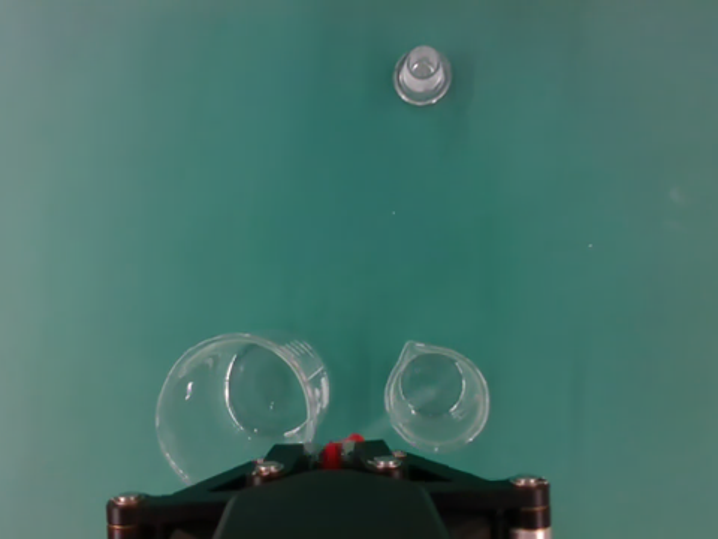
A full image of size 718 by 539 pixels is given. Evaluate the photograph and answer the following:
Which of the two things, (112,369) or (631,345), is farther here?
(112,369)

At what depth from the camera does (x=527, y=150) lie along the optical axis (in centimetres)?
45.9

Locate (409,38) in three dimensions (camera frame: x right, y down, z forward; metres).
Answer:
(0.034, -0.158, 0.468)

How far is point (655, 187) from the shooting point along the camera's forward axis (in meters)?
0.451

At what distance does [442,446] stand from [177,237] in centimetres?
23.2

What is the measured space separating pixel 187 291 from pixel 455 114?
22.3cm

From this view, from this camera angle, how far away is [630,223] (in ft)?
1.482

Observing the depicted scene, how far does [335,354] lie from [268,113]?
175 millimetres

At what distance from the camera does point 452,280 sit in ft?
1.509

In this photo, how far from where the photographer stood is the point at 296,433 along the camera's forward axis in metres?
0.458

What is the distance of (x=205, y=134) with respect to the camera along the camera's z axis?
0.478m

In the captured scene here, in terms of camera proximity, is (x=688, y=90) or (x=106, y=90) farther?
(x=106, y=90)

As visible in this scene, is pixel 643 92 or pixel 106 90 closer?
pixel 643 92

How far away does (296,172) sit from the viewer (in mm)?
472

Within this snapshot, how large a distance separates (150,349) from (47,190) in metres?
0.139

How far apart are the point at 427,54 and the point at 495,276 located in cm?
15.3

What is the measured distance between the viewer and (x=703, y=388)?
44.4 centimetres

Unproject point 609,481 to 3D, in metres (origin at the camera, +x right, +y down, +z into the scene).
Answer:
(0.163, 0.138, 0.447)

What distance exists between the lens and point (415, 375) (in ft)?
1.503

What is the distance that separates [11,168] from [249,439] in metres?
0.263

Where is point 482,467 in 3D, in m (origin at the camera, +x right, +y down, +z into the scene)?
(0.082, 0.133, 0.454)
